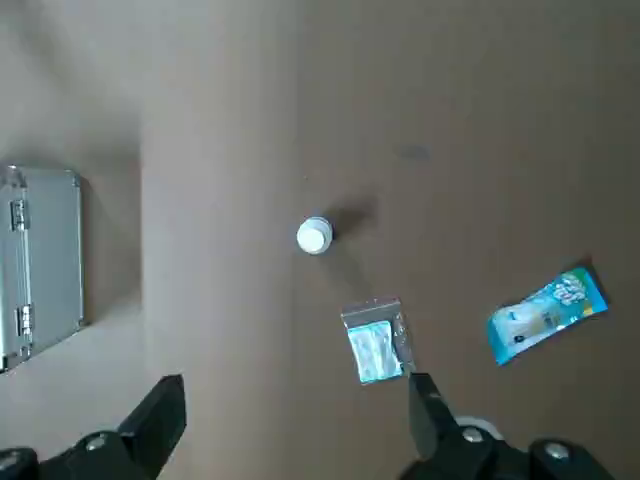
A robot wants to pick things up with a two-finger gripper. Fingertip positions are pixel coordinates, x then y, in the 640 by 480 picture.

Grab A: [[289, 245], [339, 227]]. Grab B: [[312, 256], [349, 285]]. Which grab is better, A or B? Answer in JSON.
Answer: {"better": "A", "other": "finger_hits_object"}

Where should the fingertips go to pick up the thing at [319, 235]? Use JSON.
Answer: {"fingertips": [[295, 222], [335, 248]]}

